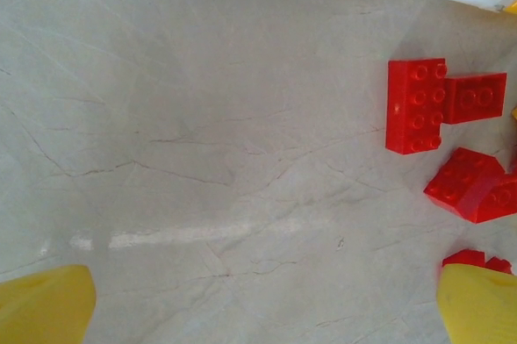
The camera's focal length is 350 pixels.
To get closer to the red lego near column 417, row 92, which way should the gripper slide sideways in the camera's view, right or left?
right

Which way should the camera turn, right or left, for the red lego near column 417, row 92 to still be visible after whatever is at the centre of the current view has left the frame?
right

